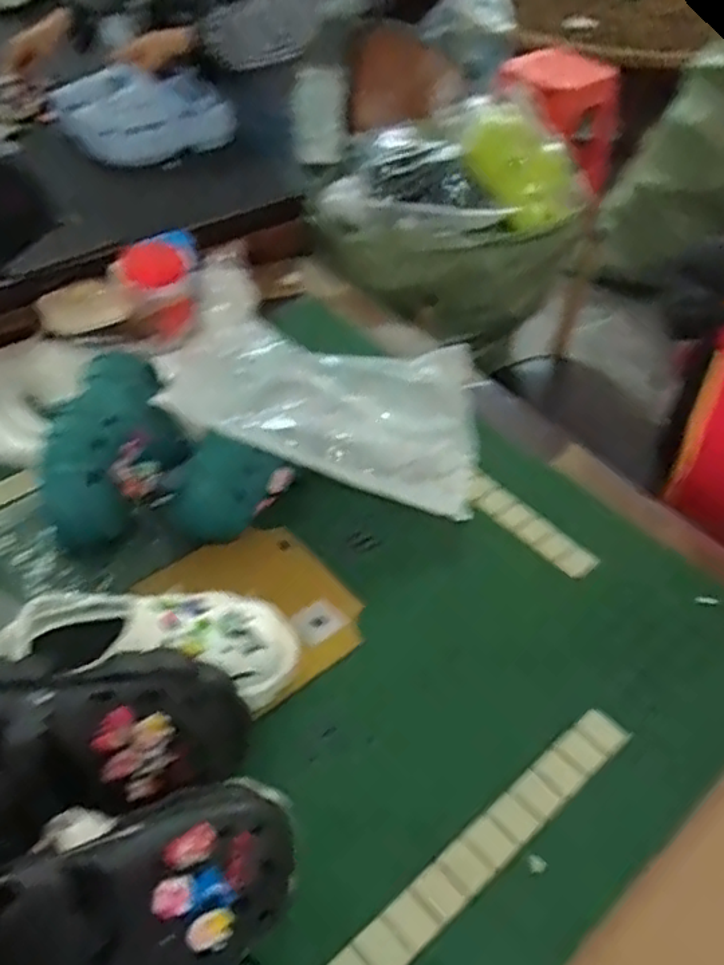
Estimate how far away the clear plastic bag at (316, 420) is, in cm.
96.4
